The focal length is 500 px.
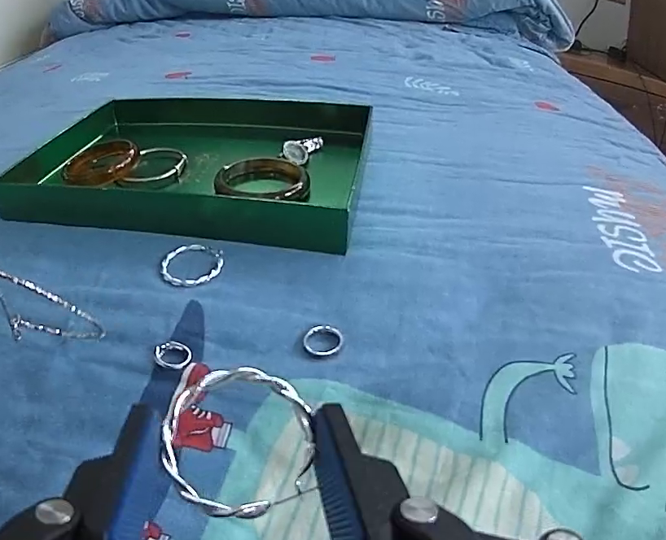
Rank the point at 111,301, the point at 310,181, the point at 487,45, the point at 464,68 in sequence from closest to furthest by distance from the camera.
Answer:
the point at 111,301 → the point at 310,181 → the point at 464,68 → the point at 487,45

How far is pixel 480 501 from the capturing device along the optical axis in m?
0.193

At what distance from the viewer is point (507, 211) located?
15.29 inches

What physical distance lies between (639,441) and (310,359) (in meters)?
0.183

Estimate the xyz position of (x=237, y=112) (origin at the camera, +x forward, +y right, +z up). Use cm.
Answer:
(50.4, -9.7, 16.8)

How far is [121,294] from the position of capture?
287 mm

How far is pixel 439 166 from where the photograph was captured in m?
0.455

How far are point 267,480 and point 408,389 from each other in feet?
0.269

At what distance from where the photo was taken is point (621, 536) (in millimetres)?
174

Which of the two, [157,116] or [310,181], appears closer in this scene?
[310,181]

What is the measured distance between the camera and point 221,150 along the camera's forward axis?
0.461m

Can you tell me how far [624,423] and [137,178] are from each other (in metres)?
0.410

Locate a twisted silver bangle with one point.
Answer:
(237, 446)

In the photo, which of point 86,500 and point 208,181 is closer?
point 86,500

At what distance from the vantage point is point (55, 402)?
22.0 cm

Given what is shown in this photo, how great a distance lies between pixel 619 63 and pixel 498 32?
0.592 m

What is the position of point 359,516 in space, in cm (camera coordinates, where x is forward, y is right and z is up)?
(7.4, 0.6, -4.0)

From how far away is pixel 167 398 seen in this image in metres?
0.226
